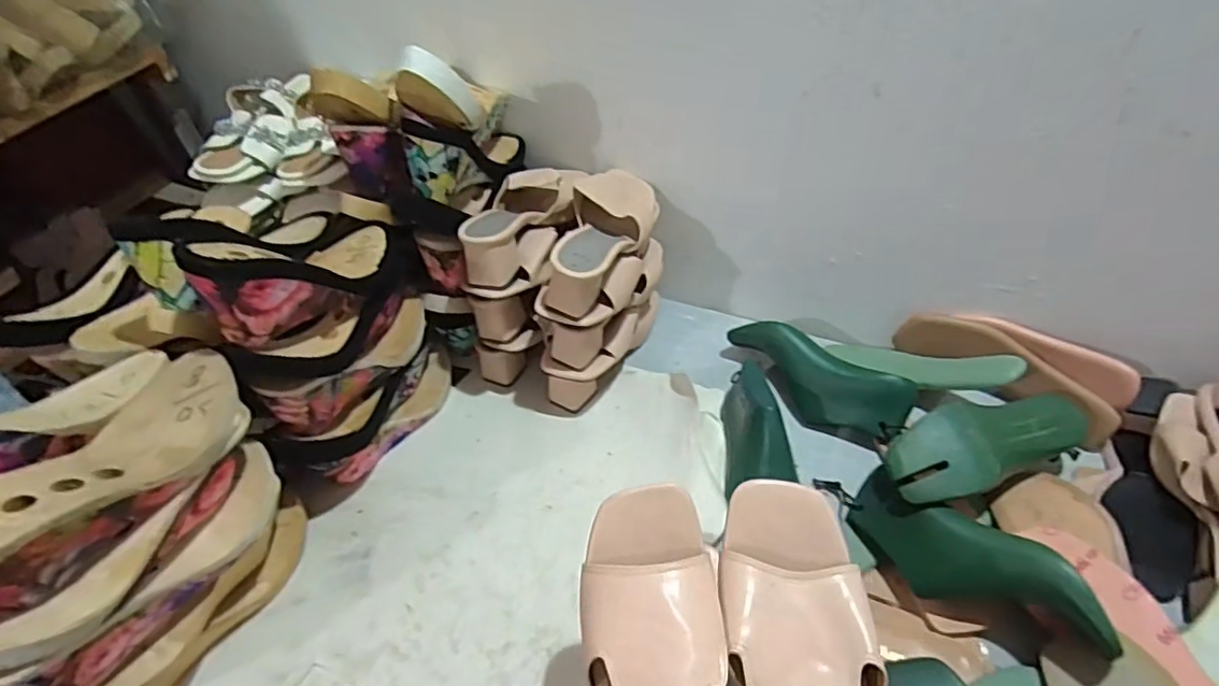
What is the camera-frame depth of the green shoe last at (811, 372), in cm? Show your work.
Edge pixels: (726, 335), (907, 418)
True size across the line of sight ≈ 23.7 cm
Size in the image = √((907 - 726)² + (418 - 335)²) = 199 px
Focal length ≈ 640 px
Distance = focal length × true size / size in the image = 640 × 23.7 / 199 = 76.2 cm
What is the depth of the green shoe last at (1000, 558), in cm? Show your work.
Edge pixels: (847, 513), (1121, 648)
True size across the line of sight ≈ 27.4 cm
Size in the image = √((1121 - 847)² + (648 - 513)²) = 305 px
Distance = focal length × true size / size in the image = 640 × 27.4 / 305 = 57.5 cm
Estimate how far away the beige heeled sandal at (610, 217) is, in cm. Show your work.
Edge pixels: (626, 171), (577, 319)
True size across the line of sight ≈ 17.5 cm
Size in the image = √((626 - 577)² + (319 - 171)²) = 156 px
Distance = focal length × true size / size in the image = 640 × 17.5 / 156 = 71.8 cm
